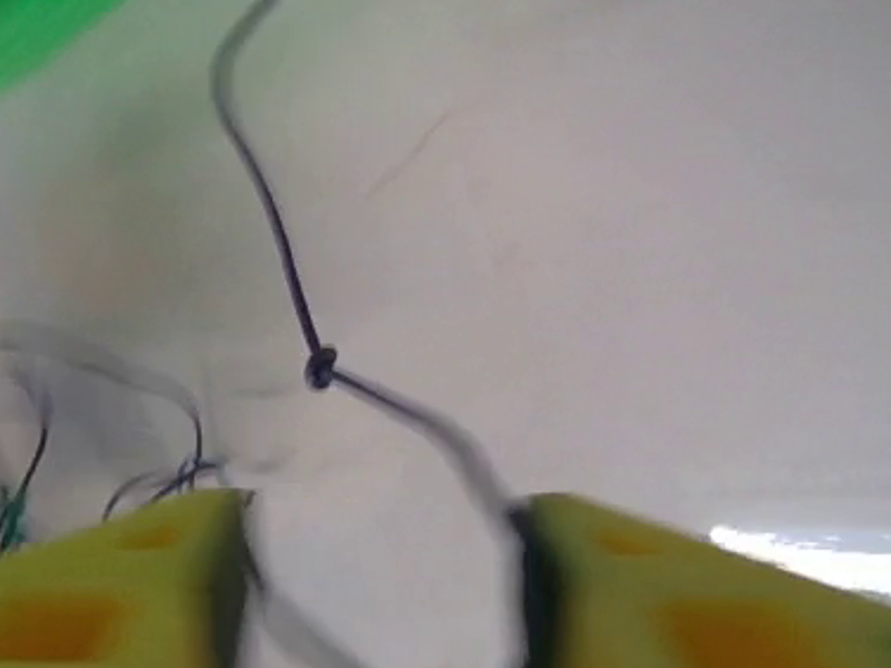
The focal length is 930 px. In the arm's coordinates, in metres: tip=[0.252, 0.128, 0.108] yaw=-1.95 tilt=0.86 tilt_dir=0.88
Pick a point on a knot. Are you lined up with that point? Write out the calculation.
Knot: pixel (321, 365)
Going straight down, the gripper lands at: (814, 309)
Offset right in the image ≈ -0.135 m
Offset up in the image ≈ -0.054 m
Image right, in the arm's axes = (cos(yaw), sin(yaw)) = (cos(-1.95), sin(-1.95)) = (-0.370, -0.929)
Image up, in the arm's axes = (-sin(yaw), cos(yaw)) = (0.929, -0.370)
Move = offset right · image right + offset up · image up = -0.135 · (-0.370, -0.929) + (-0.054) · (0.929, -0.370) = (0.000, 0.145) m
Target = tip + move = (0.252, 0.128) + (0.000, 0.145) = (0.252, 0.273) m
Distance to move = √(0.000² + 0.145²) = 0.145 m
Lined up (within 0.02 m)? 0.145 ≥ 0.02, so no
